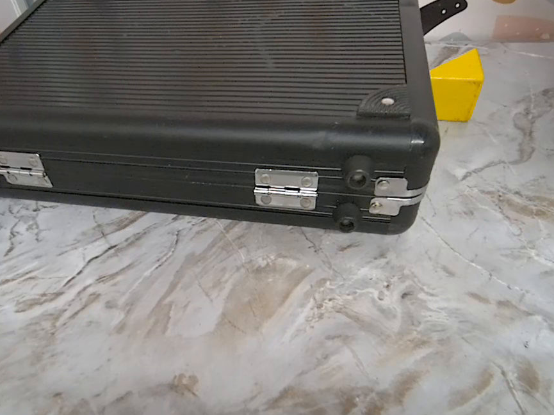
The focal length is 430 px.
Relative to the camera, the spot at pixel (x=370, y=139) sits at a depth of 21.6 centimetres.
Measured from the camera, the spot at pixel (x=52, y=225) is 26.1 centimetres away.
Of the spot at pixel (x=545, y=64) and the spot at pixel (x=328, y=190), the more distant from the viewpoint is the spot at pixel (x=545, y=64).
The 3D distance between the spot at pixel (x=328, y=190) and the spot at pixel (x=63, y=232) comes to 16.3 centimetres.
